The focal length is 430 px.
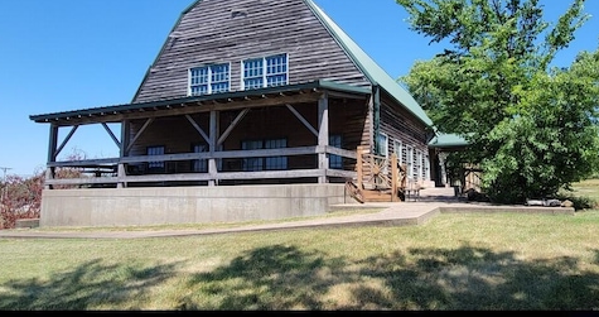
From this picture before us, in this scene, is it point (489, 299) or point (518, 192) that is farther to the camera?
point (518, 192)

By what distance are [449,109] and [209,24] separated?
1306cm

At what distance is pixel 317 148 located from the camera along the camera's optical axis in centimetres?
1307

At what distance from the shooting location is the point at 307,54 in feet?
60.4

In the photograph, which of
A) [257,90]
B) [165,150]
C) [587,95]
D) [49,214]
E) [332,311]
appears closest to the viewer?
[332,311]

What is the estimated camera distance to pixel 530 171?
38.3ft

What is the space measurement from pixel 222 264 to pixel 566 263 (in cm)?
478

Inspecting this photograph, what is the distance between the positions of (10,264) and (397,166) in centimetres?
1109

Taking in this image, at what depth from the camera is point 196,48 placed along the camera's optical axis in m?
21.5

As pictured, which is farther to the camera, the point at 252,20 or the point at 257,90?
the point at 252,20

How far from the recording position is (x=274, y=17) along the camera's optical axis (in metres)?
19.5

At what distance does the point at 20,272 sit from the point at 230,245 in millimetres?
3440

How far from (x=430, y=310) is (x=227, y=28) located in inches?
744

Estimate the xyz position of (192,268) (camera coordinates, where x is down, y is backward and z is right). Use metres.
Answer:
(1.64, -6.53, -1.60)

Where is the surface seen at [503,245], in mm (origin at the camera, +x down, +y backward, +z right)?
(1347, -6431, 3163)

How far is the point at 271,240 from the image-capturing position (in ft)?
26.6

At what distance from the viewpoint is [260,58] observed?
19.6 m

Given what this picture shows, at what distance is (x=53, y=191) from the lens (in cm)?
1794

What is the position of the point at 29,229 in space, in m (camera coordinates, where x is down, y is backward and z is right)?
(2.58, -16.28, -9.85)

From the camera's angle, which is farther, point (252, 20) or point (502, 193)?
point (252, 20)

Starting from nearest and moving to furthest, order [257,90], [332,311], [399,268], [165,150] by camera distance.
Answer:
[332,311], [399,268], [257,90], [165,150]

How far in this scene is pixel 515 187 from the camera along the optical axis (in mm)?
12514

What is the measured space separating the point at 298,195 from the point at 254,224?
2.06m
